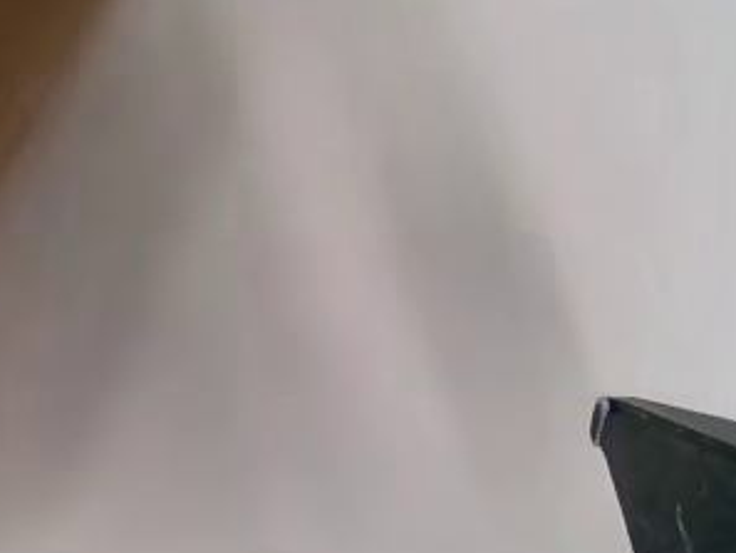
Operator: i need the depth for pixel <358, 234>
In m, please.
Robot: 0.144 m
Operator: quick check: pixel <687, 430> or pixel <372, 529> closer to cam?
Robot: Pixel <687, 430>
Operator: what depth is pixel <214, 355> at
In m, please.
Robot: 0.139 m
Operator: camera to pixel <427, 254> distance pls
In m, please.
Robot: 0.142 m
